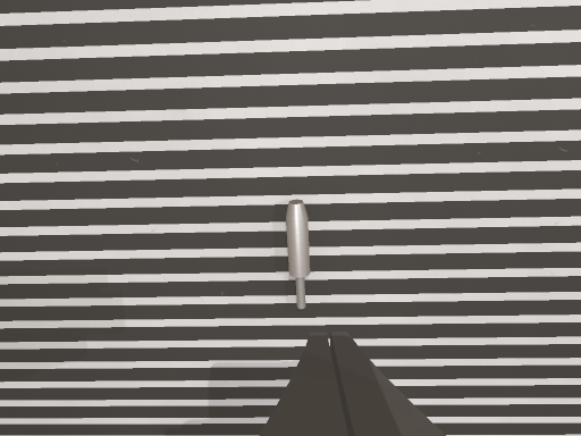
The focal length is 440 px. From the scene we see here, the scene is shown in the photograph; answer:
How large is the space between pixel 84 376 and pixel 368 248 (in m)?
0.158

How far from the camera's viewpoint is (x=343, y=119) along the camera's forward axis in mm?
175

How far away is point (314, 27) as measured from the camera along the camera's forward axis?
0.163 meters

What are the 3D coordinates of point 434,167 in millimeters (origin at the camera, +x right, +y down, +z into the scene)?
(59, -21, 181)

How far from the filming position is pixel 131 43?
16.7cm

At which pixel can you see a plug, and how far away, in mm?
[297,246], 185 mm

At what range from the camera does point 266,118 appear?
0.576 ft

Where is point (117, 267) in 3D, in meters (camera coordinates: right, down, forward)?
(-0.079, 0.023, 0.201)

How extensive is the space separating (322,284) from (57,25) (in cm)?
14.9

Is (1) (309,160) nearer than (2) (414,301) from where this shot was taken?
Yes

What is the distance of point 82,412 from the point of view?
0.233 metres

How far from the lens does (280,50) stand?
16.6 cm

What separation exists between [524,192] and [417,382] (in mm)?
105

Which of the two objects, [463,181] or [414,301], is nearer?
[463,181]

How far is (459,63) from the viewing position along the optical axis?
0.545ft

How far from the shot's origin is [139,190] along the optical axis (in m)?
0.188

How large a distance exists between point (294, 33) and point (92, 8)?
0.075 m

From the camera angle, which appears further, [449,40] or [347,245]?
[347,245]
